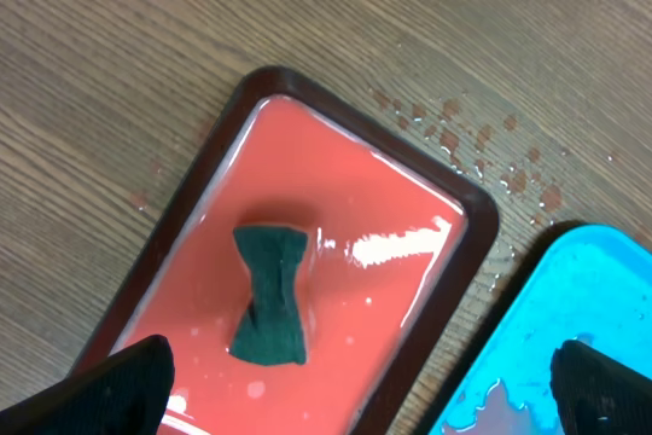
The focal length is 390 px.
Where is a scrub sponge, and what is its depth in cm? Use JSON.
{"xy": [267, 344], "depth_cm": 24.8}
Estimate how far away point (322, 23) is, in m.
0.279
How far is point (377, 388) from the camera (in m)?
0.288
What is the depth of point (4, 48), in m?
0.250
